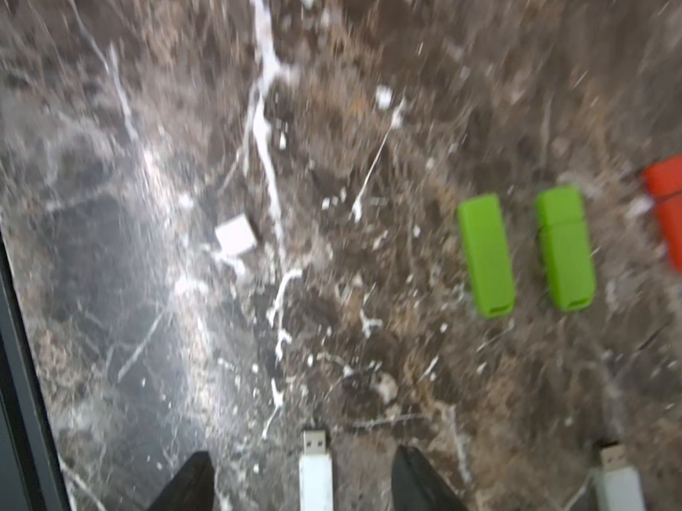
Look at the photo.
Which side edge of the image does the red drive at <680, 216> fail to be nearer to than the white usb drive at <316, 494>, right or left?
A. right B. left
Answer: B
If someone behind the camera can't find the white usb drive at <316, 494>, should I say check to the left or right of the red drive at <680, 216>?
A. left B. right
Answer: A
